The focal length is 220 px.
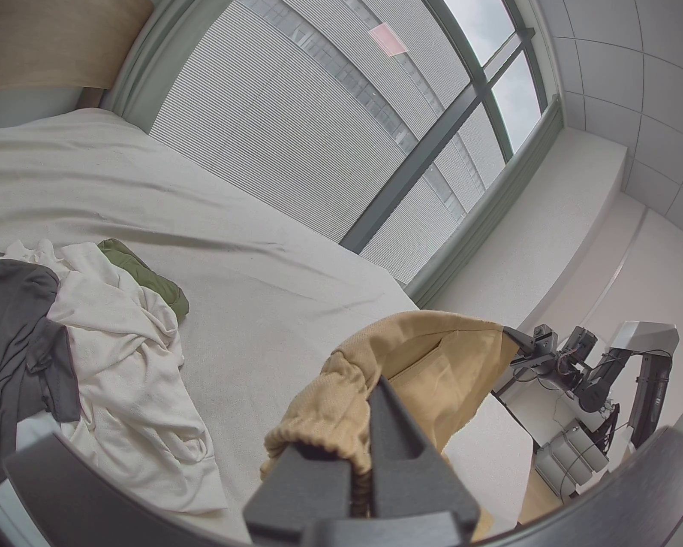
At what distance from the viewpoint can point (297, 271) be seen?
0.682 m

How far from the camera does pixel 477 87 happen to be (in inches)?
44.00

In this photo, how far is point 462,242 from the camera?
5.818ft

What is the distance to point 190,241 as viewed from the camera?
429 millimetres

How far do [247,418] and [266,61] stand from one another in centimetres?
132.9

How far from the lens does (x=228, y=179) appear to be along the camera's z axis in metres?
1.039

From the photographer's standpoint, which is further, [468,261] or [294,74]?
[468,261]

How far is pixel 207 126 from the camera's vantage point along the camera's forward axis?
84.7cm

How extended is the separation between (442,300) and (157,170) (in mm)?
2288

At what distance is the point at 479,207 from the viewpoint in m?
1.676

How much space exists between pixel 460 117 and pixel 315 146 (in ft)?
3.339

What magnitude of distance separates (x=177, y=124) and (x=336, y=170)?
910mm

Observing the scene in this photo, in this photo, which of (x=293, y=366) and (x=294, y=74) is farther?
(x=294, y=74)

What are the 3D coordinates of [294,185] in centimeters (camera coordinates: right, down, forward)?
(-27.7, -50.8, 123.0)

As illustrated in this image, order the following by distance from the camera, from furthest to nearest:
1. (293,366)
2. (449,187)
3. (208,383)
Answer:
(449,187) > (293,366) > (208,383)

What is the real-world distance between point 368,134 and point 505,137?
4.756 ft

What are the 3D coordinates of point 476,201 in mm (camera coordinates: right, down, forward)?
(1245, -651, 1778)

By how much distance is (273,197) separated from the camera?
121.8 cm

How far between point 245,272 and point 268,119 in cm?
91.6

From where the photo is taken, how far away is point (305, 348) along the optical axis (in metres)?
0.434

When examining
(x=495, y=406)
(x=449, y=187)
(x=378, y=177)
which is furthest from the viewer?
(x=449, y=187)

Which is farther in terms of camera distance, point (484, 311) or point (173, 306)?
point (484, 311)

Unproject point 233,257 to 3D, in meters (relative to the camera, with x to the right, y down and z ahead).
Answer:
(-0.258, -0.035, 0.503)
